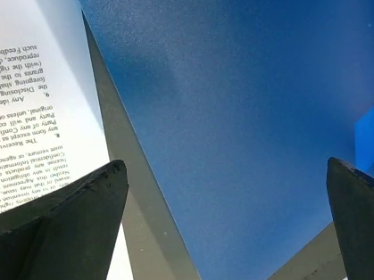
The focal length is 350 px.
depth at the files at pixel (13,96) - 195 mm
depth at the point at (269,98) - 251 mm
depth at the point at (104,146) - 228 mm
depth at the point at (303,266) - 380 mm
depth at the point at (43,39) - 188 mm
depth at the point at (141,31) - 185 mm
